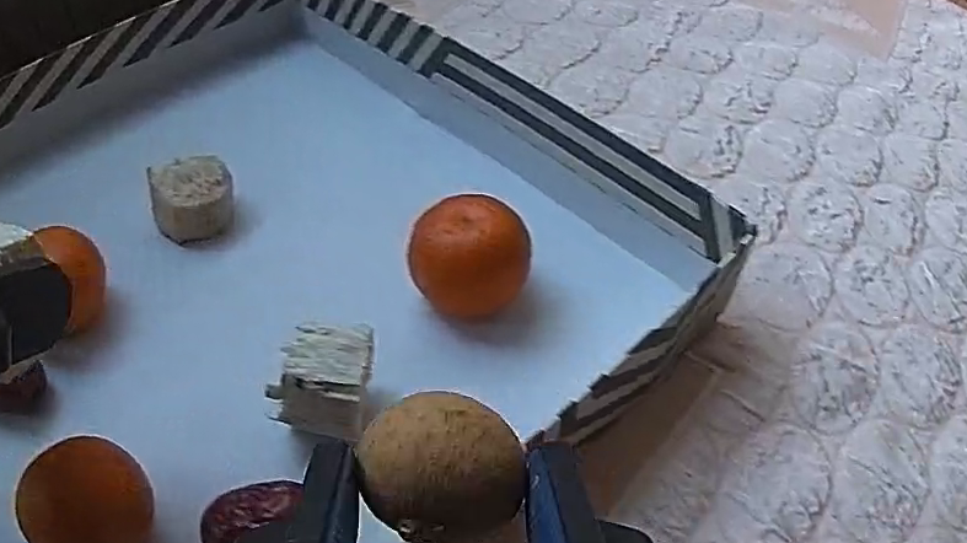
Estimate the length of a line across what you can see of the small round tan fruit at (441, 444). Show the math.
True size ≈ 2.4 cm
Opposite edges: (441, 392), (441, 542)
Apparent size = 542 - 392 = 150 px
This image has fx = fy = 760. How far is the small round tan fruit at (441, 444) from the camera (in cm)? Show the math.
Depth = focal length * true size / apparent size = 760 * 2.4 / 150 = 12.2 cm
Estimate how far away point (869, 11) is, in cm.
37.6
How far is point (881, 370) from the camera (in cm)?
20.5
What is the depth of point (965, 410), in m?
0.194
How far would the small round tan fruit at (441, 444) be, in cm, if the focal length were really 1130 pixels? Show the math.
Depth = focal length * true size / apparent size = 1130 * 2.4 / 150 = 18.1 cm
